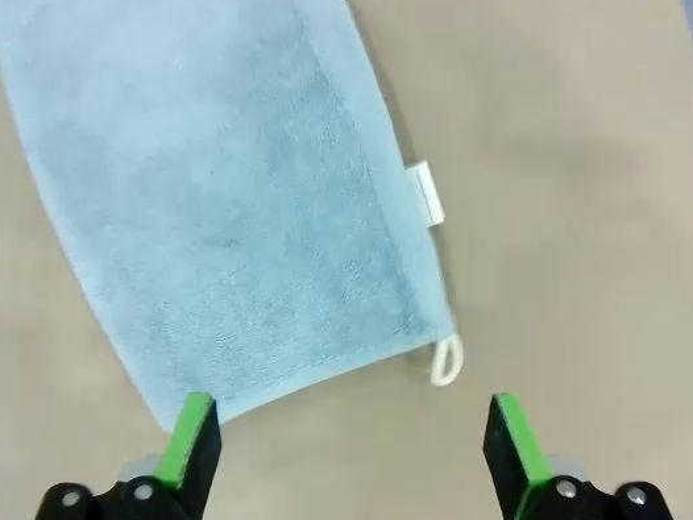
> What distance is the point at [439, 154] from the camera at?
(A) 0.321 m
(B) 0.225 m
B
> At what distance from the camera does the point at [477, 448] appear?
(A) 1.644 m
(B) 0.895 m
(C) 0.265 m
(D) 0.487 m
C
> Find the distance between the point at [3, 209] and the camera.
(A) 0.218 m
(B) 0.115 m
A
